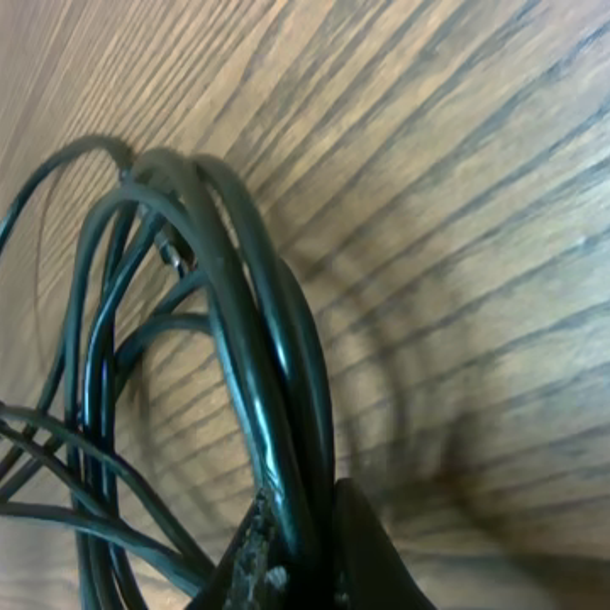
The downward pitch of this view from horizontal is 42 degrees.
